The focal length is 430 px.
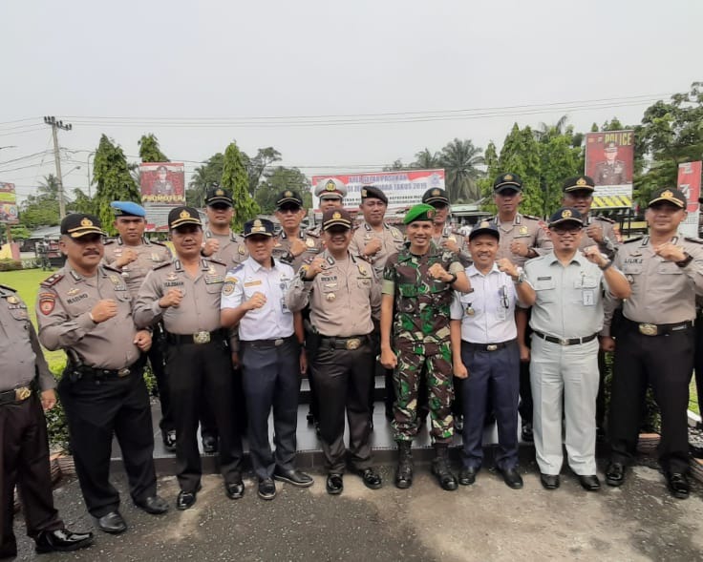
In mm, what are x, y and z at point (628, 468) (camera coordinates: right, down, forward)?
(2192, 1492, 3385)

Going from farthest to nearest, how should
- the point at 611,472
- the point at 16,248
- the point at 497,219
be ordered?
1. the point at 16,248
2. the point at 497,219
3. the point at 611,472

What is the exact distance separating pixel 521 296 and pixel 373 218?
1.67 metres

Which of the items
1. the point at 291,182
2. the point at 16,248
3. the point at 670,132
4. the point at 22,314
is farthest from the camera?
the point at 291,182

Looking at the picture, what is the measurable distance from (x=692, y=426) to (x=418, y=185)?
1639 cm

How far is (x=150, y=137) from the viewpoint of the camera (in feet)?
51.2

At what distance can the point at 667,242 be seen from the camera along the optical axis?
3051mm

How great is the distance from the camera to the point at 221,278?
3.15 m

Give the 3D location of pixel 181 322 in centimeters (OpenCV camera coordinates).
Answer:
(-118, 28, 295)

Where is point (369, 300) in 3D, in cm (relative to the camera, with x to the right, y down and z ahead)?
(14, 15, 331)

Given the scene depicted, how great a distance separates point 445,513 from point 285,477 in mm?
1239

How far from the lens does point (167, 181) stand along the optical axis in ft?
51.1

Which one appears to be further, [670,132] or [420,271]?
[670,132]

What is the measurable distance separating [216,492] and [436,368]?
1.92 m

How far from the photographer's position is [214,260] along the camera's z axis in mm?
3238

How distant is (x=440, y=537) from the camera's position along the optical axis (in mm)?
2672

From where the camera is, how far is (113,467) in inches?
140

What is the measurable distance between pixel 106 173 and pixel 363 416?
1505 centimetres

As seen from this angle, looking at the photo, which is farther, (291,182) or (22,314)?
(291,182)

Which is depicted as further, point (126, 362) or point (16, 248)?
point (16, 248)

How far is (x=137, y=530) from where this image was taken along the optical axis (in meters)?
2.85

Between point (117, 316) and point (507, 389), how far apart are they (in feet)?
9.16

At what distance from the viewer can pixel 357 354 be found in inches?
126
